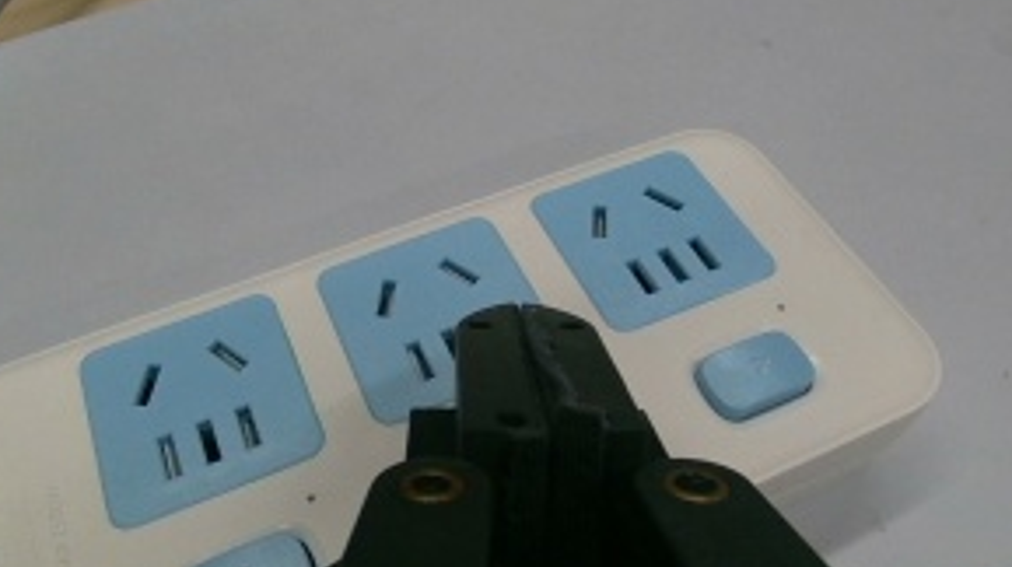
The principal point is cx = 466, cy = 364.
Express the location of the power strip relative to the camera as a 3D vector in cm, with the axes being x right, y down, z forward. Answer: [-4.8, 1.4, 11.7]
Give the 3D coordinates of the blue button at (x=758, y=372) relative to the camera origin, in cm, with the axis convention x right, y down, z forward. Answer: [4.6, 0.1, 12.1]
